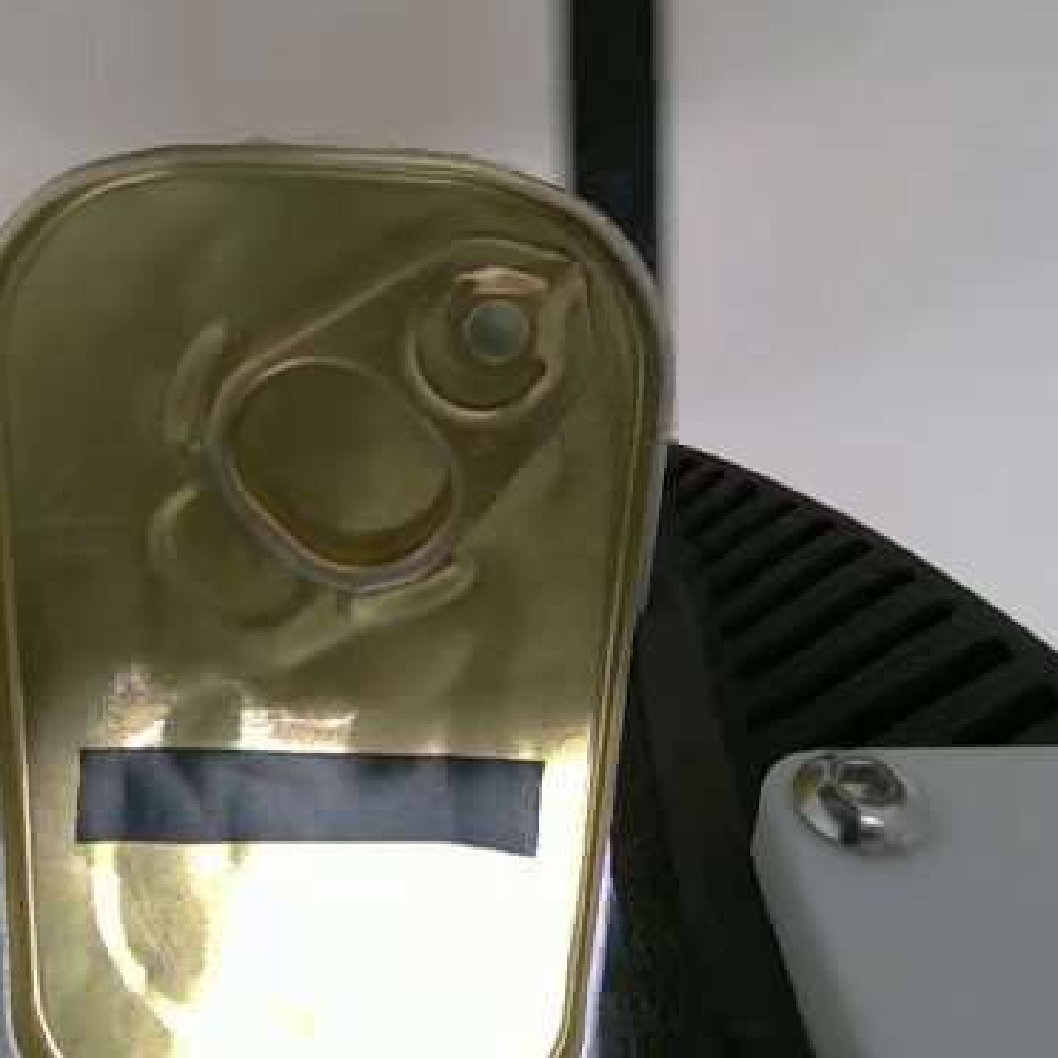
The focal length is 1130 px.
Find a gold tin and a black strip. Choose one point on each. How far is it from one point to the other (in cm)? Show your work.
Gold tin: at (320, 414), depth ≈ 8.7 cm
Black strip: at (141, 797), depth ≈ 9.3 cm
Gap in the image plane ≈ 3.5 cm
Depth gap = 9.3 − 8.7 = 0.6 cm
Total distance = √(gap in the image plane² + depth gap²) = √(3.5² + 0.6²) = 3.6 cm
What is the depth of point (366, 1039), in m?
0.10
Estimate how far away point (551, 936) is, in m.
0.10
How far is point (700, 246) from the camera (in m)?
0.21
